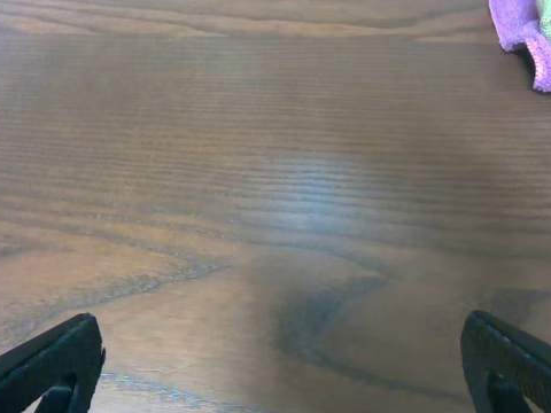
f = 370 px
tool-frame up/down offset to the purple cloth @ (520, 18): up 0.083 meters
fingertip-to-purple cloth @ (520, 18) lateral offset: right 0.170 meters
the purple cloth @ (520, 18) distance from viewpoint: 0.259 meters
